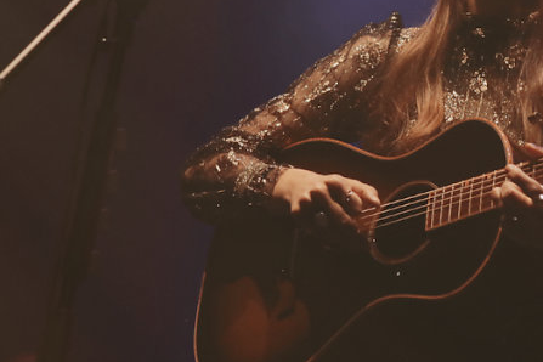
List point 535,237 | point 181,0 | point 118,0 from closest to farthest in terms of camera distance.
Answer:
1. point 535,237
2. point 118,0
3. point 181,0

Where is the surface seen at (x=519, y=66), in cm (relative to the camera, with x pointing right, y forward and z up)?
(70, 232, 32)

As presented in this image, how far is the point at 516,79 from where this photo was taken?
2283 millimetres

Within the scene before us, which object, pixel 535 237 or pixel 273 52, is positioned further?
pixel 273 52

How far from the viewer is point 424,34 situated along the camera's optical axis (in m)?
2.57

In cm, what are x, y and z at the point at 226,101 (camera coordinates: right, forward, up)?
(-39, 754, 71)

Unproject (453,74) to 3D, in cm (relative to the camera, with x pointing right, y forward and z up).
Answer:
(53, 242, 31)

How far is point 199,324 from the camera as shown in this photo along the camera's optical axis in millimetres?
2447

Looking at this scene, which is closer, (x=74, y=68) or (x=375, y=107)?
(x=375, y=107)

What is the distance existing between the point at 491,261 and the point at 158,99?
592 cm

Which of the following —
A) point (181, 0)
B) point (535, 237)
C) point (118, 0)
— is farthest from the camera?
point (181, 0)

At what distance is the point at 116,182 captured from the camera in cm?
213

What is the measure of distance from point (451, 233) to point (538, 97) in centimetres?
44

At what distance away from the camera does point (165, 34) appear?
7.16 m

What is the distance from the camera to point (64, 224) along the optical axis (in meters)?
2.05

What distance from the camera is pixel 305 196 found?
217cm

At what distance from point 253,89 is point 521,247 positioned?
230 inches

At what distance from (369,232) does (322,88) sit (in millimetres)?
639

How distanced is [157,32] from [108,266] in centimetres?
221

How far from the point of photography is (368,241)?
2137 millimetres

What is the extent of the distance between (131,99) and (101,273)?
1668 mm

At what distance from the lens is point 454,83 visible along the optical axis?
94.2 inches

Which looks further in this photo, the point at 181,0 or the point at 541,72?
the point at 181,0
